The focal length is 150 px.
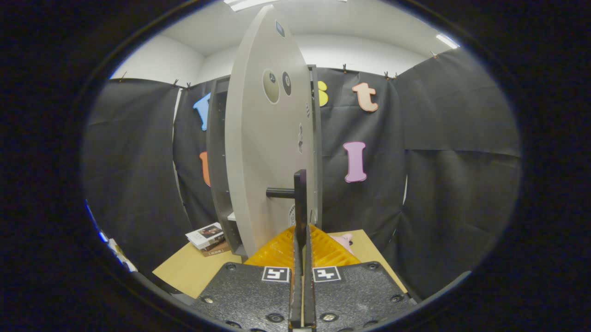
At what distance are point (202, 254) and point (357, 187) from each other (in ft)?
3.780

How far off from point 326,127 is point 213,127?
760 millimetres

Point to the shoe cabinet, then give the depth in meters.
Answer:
(217,161), 0.498 meters

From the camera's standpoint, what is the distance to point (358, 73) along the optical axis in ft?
3.024

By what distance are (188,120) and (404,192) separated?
1.880 metres

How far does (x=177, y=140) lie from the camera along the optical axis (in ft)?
2.924

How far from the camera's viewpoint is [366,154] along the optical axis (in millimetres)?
1006

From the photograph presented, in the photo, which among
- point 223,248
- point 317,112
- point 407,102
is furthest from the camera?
point 407,102

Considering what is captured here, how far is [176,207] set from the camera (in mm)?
858

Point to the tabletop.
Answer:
(189, 269)

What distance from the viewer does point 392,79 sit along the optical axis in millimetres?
879

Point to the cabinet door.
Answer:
(263,152)

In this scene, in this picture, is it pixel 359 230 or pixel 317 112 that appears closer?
pixel 317 112

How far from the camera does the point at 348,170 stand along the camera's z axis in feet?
3.388

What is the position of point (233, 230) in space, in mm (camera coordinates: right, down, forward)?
(-291, 296, 572)

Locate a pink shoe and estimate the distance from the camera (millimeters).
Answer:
[344, 240], 683 millimeters

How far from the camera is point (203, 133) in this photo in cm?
93.2

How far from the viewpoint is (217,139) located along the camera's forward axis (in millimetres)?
493

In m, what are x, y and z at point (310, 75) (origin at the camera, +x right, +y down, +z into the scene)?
(0.033, -0.375, 0.412)

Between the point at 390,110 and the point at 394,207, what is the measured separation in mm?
902

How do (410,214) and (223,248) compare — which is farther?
(410,214)
